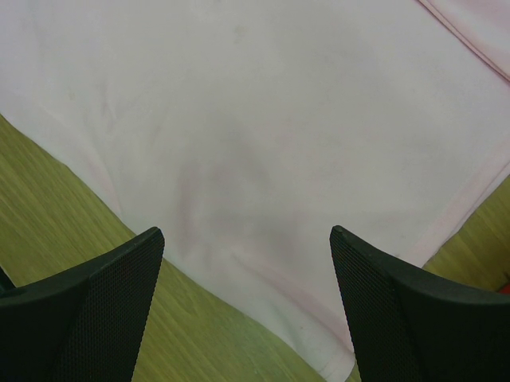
<question>how far left-right is the pink cloth at (479, 21) relative to the hand</question>
<answer>Right 179 millimetres.</answer>
<question>Forward distance along the approach axis, fingertips to the pink cloth at (479, 21)?</question>
<answer>Roughly 172 millimetres.</answer>
